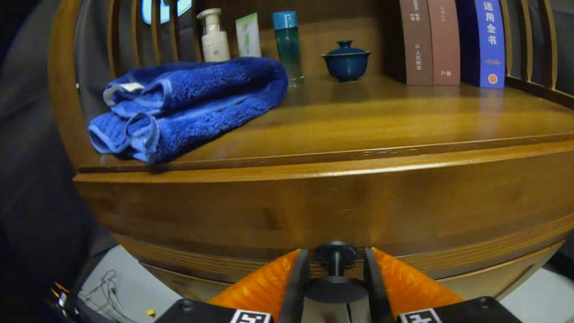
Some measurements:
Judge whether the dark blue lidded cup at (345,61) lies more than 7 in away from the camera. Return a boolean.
true
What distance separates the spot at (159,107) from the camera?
Around 17 cm.
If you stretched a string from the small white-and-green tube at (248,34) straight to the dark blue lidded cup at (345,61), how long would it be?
The distance is about 17 cm.
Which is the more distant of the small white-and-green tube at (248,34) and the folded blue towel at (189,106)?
I'd go with the small white-and-green tube.
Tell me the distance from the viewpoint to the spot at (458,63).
That's 22 cm.
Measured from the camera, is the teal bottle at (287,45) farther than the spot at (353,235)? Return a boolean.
true
